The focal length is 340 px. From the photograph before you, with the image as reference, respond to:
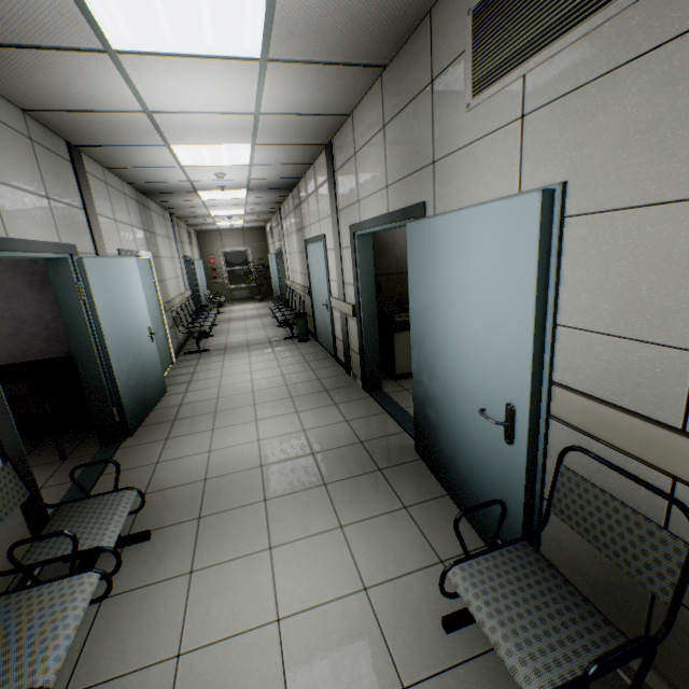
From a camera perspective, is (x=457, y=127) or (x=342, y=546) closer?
(x=457, y=127)

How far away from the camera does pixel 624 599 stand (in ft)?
5.03

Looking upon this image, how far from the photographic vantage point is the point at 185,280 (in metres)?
9.99

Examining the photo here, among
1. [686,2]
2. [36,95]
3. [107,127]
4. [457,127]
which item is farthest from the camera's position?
[107,127]

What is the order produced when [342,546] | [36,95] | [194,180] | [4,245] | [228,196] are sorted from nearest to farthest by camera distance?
[342,546] → [4,245] → [36,95] → [194,180] → [228,196]

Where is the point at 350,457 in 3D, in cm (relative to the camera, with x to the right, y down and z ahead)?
(6, 107, 328)

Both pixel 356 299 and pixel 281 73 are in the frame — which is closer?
pixel 281 73

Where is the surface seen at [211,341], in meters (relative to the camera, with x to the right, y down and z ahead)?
(-3.32, -0.07, 8.60)

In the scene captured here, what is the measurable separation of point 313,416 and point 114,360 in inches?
91.2

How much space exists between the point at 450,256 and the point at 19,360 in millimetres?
5011

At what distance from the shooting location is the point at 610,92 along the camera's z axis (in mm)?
1271

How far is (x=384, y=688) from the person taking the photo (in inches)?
60.4

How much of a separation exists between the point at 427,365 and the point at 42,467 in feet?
13.3

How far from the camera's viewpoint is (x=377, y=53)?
2580mm

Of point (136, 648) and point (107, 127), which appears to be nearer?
point (136, 648)

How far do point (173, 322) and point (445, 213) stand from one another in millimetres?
7122

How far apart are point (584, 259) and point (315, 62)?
2.50 meters

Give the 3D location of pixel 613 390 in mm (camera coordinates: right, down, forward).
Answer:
(1120, 191, 1437)

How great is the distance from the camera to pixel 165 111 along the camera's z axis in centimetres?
323

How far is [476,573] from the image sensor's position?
60.0 inches

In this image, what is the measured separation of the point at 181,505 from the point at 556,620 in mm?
2635

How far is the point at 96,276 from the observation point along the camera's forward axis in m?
3.68

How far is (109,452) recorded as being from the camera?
3693 mm
